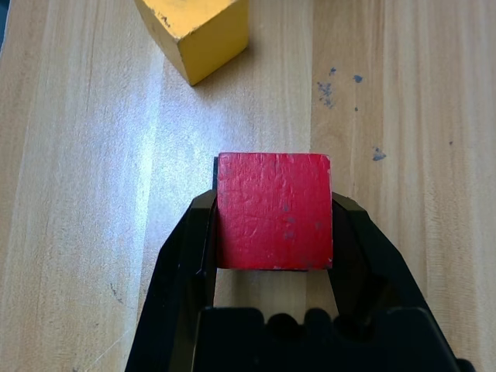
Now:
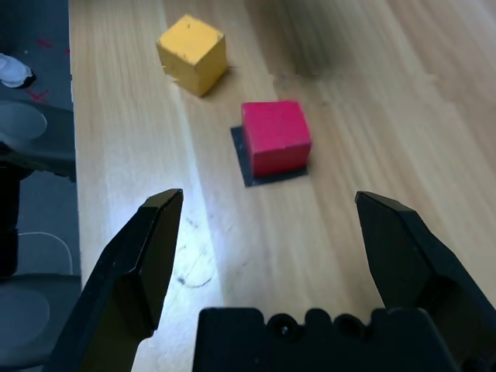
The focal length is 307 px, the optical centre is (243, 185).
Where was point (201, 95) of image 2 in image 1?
[193, 83]
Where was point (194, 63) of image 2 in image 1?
[178, 37]
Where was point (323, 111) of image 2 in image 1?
[378, 158]
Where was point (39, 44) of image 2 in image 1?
out of view
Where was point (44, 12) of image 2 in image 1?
out of view
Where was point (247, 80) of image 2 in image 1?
[273, 72]
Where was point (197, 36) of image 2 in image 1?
out of view
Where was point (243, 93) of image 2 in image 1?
[260, 93]
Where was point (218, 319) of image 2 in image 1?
on the gripper
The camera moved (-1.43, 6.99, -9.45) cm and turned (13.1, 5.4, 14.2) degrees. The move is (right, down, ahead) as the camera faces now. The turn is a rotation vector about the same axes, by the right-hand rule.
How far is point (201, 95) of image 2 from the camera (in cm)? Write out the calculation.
In image 1: (193, 83)
Lens distortion: small
With the camera's turn undone = (193, 83) rotated by (-13.1, -5.4, -14.2) degrees = (151, 173)
Parallax in y = 173 - 95 = 78 px
Pixels from centre = 173 - 185 = -12 px
Depth = (focal length * move down - pixels from centre * move ahead) / parallax = (307 * 6.99 - (-12) * (-9.45)) / 78 = (2145.93 - 113.4) / 78 = 2032.53 / 78 = 26.1 cm
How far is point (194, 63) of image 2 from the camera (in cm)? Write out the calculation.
In image 1: (178, 37)
Lens distortion: small
With the camera's turn undone = (178, 37) rotated by (-13.1, -5.4, -14.2) degrees = (128, 135)
Parallax in y = 135 - 63 = 72 px
Pixels from centre = 135 - 185 = -50 px
Depth = (focal length * move down - pixels from centre * move ahead) / parallax = (307 * 6.99 - (-50) * (-9.45)) / 72 = (2145.93 - 472.5) / 72 = 1673.43 / 72 = 23.2 cm
